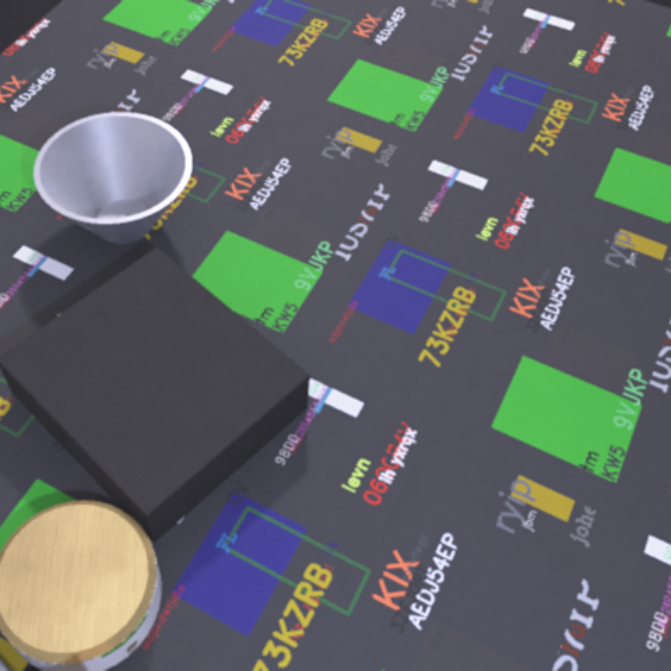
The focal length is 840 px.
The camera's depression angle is 55 degrees.
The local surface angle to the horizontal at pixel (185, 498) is 90 degrees.
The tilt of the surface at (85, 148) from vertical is 29 degrees.
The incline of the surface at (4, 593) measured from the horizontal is 0 degrees.
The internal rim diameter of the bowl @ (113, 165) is 9.8 cm.
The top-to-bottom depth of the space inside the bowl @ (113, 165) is 5.3 cm.
